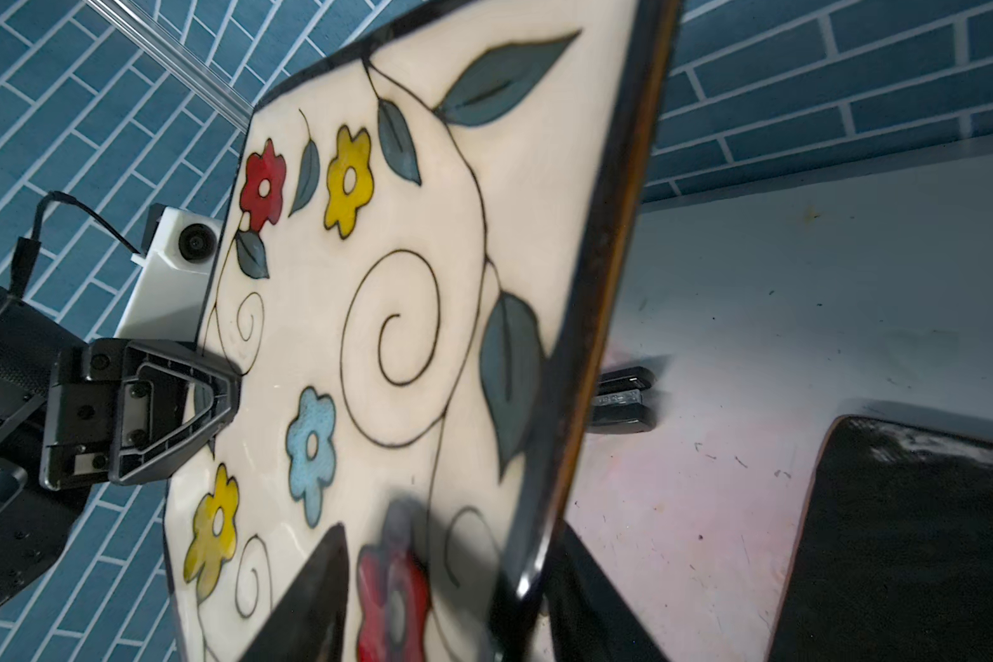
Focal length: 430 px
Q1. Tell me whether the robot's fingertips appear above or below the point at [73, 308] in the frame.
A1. Below.

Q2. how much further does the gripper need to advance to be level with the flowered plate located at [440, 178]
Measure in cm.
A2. 3.6 centimetres.

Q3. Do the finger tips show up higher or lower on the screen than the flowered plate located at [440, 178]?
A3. Lower.

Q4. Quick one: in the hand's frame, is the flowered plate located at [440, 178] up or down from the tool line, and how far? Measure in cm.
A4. 6.6 centimetres up.

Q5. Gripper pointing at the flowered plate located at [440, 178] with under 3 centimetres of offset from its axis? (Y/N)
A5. N.

